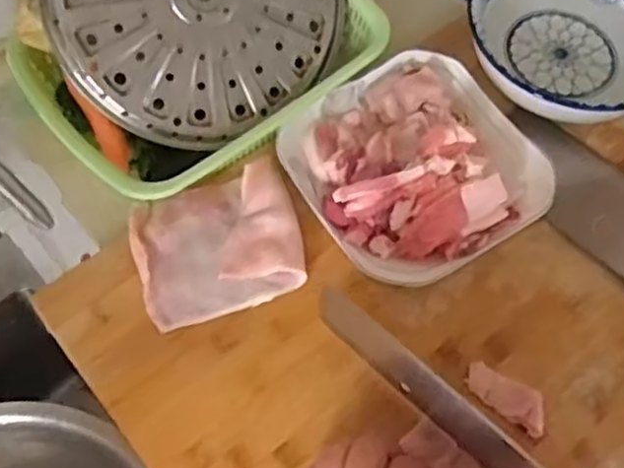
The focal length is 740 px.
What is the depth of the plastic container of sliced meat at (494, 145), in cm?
58.0
